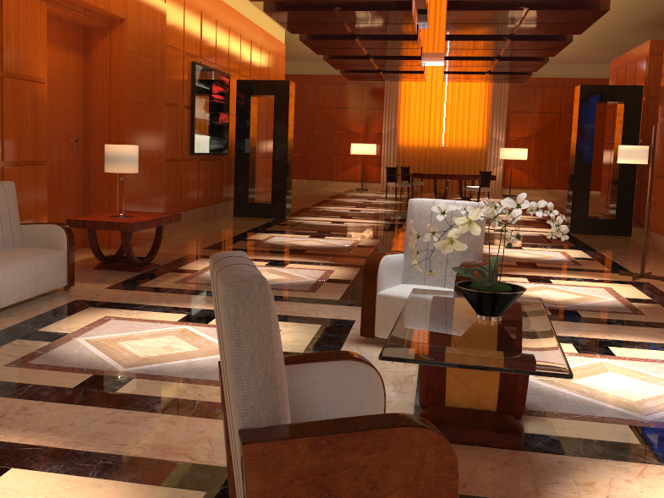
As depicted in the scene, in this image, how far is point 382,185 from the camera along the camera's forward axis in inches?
973

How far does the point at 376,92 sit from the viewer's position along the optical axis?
24506 millimetres

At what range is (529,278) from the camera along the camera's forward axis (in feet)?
26.4

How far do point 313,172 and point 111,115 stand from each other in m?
16.5

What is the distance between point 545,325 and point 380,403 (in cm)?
137

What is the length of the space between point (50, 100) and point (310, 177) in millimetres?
17317

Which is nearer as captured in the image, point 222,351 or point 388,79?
point 222,351

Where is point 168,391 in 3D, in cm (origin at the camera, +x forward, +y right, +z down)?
(392, -86, 75)

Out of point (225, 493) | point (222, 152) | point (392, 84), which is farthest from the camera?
point (392, 84)

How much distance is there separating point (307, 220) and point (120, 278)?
677cm

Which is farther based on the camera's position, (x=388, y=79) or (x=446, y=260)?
(x=388, y=79)

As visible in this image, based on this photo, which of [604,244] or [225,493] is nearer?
[225,493]

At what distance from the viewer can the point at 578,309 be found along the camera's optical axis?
652 cm

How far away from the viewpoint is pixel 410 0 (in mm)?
10602

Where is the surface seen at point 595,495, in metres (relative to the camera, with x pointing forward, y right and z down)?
(2.96, 1.01, 0.95)

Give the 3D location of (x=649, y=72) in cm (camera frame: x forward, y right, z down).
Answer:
(1430, 593, -332)

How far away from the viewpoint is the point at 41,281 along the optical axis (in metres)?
5.85

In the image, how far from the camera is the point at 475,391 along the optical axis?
3440 mm

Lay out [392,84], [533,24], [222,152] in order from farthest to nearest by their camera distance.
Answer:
[392,84] → [222,152] → [533,24]

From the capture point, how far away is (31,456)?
3.03m

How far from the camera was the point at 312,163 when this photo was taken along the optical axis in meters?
25.1

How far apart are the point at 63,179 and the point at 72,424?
561cm

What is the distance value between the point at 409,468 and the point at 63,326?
12.6ft
